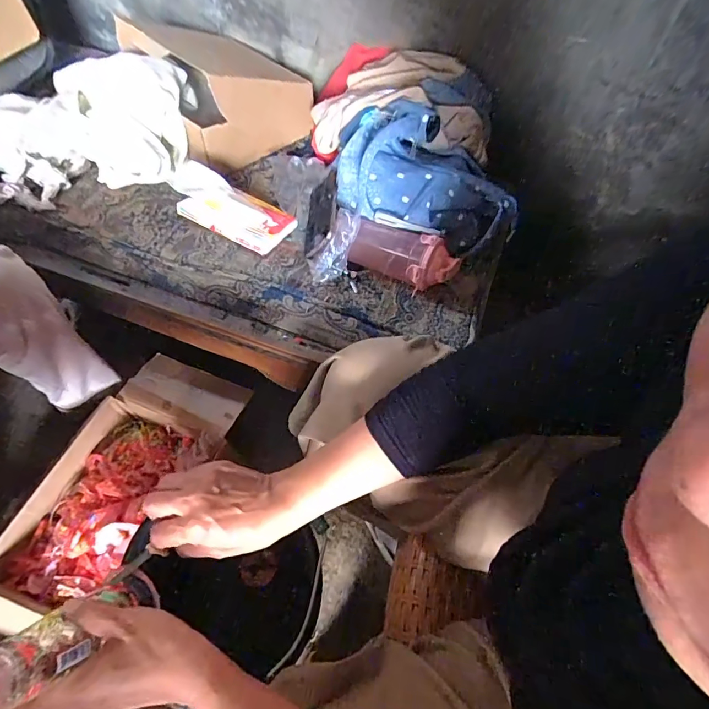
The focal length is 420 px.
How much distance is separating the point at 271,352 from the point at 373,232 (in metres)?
0.26

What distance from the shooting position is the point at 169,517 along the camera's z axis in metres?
0.36

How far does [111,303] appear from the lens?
0.74 meters

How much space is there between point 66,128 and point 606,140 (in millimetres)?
929

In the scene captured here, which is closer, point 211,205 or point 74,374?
point 211,205

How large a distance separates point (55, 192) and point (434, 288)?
0.65 meters

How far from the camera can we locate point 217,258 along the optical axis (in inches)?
26.66

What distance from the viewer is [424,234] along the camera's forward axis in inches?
25.47

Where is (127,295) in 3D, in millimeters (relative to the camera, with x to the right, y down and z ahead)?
(-375, -98, 691)

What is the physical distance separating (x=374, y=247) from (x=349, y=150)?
0.18m

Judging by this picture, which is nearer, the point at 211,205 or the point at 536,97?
the point at 211,205

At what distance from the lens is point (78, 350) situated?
0.71 m

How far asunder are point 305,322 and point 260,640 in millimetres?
513

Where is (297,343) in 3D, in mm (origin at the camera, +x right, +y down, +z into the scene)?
(-92, -17, 673)

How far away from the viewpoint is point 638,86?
27.60 inches

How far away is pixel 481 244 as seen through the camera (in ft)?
2.28

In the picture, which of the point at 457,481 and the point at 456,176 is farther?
the point at 456,176

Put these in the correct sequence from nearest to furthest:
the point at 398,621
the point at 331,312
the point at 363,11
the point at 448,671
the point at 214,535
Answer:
the point at 214,535 < the point at 448,671 < the point at 398,621 < the point at 331,312 < the point at 363,11

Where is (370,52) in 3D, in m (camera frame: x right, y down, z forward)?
(0.029, -0.566, 0.785)

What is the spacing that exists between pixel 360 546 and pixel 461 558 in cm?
38.9

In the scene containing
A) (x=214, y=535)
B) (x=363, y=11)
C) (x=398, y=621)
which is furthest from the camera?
(x=363, y=11)

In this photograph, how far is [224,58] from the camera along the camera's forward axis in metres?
0.78

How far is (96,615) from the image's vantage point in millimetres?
320
